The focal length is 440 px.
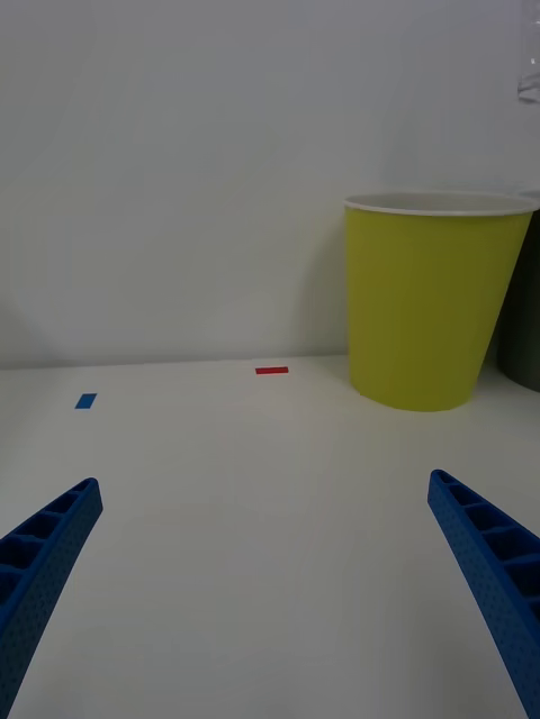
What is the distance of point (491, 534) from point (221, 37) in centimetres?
57.3

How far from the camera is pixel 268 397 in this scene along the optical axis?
0.550 meters

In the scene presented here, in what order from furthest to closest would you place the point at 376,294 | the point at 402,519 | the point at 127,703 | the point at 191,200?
the point at 191,200 > the point at 376,294 > the point at 402,519 > the point at 127,703

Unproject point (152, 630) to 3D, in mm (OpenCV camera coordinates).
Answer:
(-72, 168, 274)

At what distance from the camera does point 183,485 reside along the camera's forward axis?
0.398m

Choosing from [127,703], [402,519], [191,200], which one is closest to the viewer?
[127,703]

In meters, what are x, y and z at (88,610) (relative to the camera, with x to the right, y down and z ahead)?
(-0.117, 0.163, 0.286)

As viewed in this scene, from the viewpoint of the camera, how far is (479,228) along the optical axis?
40.4 centimetres

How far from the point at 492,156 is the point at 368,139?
16.9 cm

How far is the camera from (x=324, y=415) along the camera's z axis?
508 mm

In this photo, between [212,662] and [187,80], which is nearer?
[212,662]

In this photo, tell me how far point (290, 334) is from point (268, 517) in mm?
335

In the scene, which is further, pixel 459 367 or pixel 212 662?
pixel 459 367

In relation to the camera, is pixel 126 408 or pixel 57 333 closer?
pixel 126 408

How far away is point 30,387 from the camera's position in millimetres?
578

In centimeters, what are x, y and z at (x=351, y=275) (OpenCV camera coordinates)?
(9.3, -9.7, 49.6)

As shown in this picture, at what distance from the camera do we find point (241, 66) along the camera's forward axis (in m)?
0.511

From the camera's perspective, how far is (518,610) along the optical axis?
97 millimetres

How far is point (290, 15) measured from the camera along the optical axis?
1.618 ft

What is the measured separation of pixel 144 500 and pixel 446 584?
0.245 metres

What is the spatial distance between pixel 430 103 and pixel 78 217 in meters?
0.465

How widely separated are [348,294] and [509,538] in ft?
1.354

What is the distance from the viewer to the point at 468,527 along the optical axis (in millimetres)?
126
